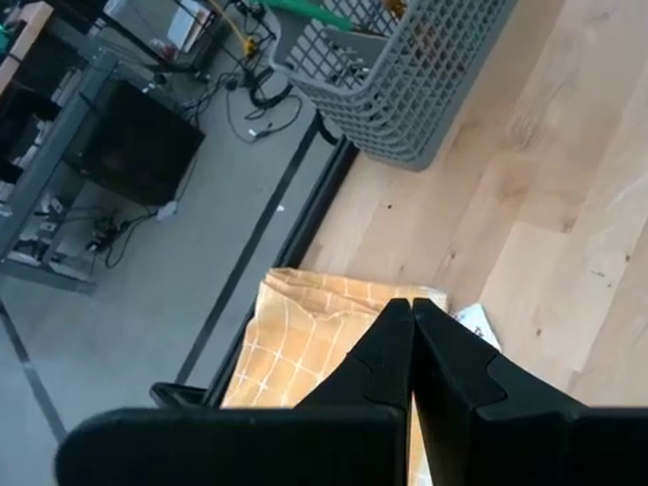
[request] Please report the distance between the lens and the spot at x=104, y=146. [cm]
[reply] 211.1 cm
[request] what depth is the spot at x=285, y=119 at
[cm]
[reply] 204.0 cm
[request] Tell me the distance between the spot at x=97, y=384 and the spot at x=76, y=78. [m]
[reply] 1.540 m
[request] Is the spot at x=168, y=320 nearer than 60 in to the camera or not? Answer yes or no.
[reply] no
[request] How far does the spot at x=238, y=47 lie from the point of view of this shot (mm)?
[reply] 2567 mm
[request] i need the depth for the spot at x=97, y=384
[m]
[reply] 2.145 m
